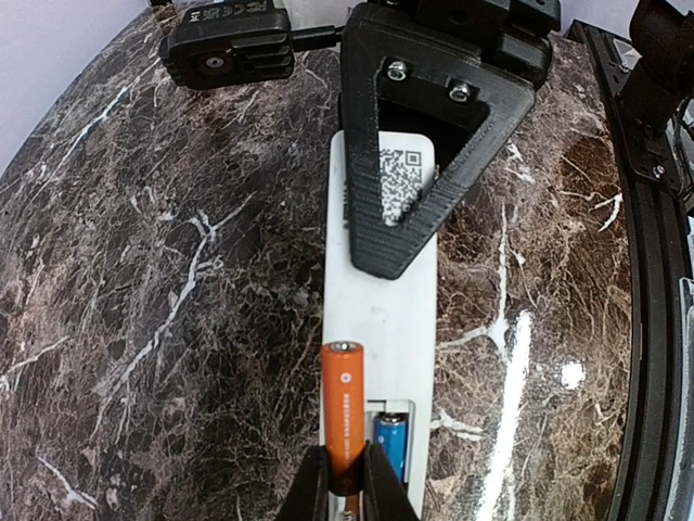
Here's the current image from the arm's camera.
Q1. Find a white remote control and give the pixel.
A1. column 380, row 315

Q2. Find the orange battery and give the pixel.
A2. column 342, row 413

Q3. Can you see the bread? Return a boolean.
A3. false

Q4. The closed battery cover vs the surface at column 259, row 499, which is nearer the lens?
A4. can't see any closed battery cover

